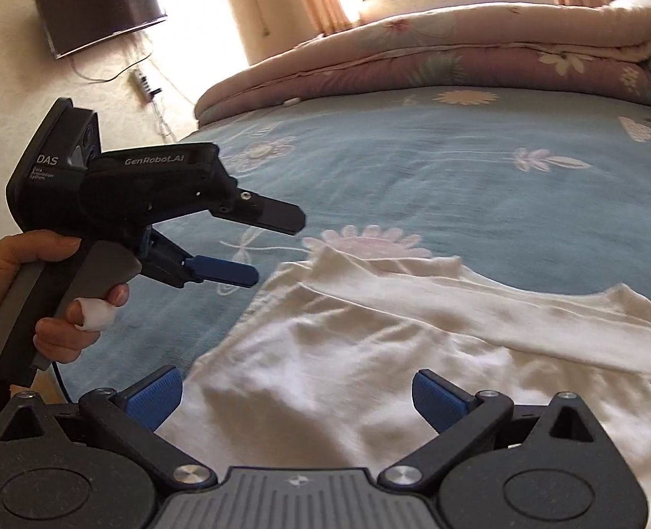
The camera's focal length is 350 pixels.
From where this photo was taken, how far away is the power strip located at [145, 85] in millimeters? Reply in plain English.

In camera coordinates, the power strip located at [145, 85] has a depth of 1613 mm.

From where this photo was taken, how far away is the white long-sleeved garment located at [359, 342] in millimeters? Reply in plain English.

In camera coordinates, the white long-sleeved garment located at [359, 342] has a depth of 243 mm.

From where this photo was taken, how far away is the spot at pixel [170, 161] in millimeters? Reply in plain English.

In camera coordinates, the spot at pixel [170, 161] has a depth of 158 mm.

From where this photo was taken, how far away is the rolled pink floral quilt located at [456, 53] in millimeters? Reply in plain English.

In camera coordinates, the rolled pink floral quilt located at [456, 53] has a depth of 781 mm.

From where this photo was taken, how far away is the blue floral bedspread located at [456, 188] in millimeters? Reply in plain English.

In camera coordinates, the blue floral bedspread located at [456, 188] has a depth of 410 mm.

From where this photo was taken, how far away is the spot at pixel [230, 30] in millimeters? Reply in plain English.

In camera coordinates, the spot at pixel [230, 30] has a depth of 2023 mm.

